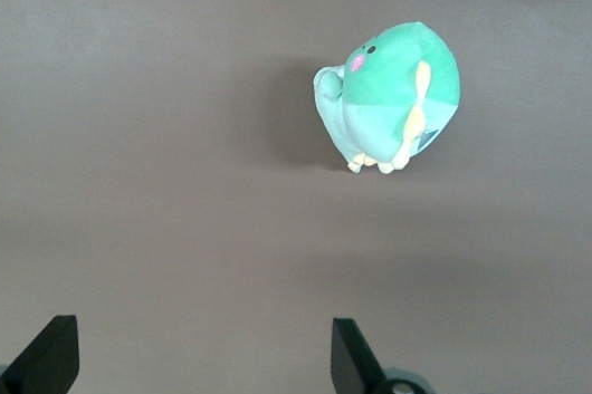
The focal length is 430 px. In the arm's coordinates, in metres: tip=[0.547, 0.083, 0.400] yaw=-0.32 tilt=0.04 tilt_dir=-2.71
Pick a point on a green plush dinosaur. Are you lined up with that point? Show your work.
Green plush dinosaur: pixel (387, 103)
Where the gripper would land: (234, 173)
Error right in the image ≈ 0.137 m
Error up in the image ≈ 0.086 m
Image right, in the arm's axes = (cos(yaw), sin(yaw)) = (cos(-0.32), sin(-0.32)) = (0.949, -0.315)
Image up, in the arm's axes = (-sin(yaw), cos(yaw)) = (0.315, 0.949)
Move = error right * image right + error up * image up = 0.137 * (0.949, -0.315) + 0.086 * (0.315, 0.949) = (0.157, 0.038) m
Goal = tip + move = (0.547, 0.083) + (0.157, 0.038) = (0.704, 0.121) m
Distance to move = sqrt(0.157^2 + 0.038^2) = 0.162 m
Lined up (within 0.02 m)? 0.162 >= 0.02, so no
